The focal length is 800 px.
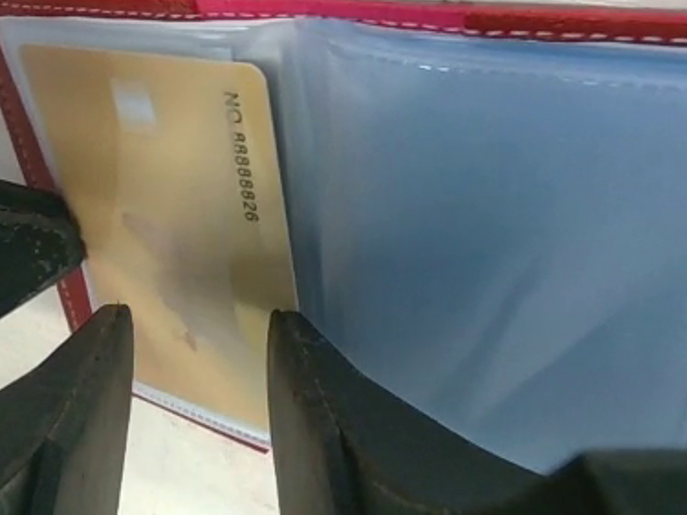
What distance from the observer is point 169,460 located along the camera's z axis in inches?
8.40

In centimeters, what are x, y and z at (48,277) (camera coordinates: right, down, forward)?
(-6.3, 0.4, 16.2)

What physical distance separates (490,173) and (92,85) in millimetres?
75

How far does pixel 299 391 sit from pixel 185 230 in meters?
0.062

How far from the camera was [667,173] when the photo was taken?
4.25 inches

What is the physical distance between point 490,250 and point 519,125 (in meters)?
0.021

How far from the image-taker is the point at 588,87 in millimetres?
107

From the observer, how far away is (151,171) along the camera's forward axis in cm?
14.9

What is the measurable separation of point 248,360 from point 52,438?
3.38 inches

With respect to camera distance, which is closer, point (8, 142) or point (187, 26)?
point (187, 26)

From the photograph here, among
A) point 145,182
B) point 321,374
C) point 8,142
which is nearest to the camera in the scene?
point 321,374

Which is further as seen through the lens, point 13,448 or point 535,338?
point 535,338

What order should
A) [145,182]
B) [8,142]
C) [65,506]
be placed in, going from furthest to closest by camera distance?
[8,142] > [145,182] > [65,506]

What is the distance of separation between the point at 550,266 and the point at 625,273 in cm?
1.0

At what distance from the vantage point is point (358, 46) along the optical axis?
119mm

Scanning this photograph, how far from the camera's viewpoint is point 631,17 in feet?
0.334

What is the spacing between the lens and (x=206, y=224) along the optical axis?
14.9cm

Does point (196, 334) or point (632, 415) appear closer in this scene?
point (632, 415)

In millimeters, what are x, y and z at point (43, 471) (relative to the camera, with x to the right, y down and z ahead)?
(-28, 20, 71)

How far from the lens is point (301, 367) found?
110 mm

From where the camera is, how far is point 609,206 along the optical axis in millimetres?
114

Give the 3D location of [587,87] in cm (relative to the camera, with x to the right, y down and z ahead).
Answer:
(3.1, -2.2, 10.7)

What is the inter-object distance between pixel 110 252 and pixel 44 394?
3.10 inches
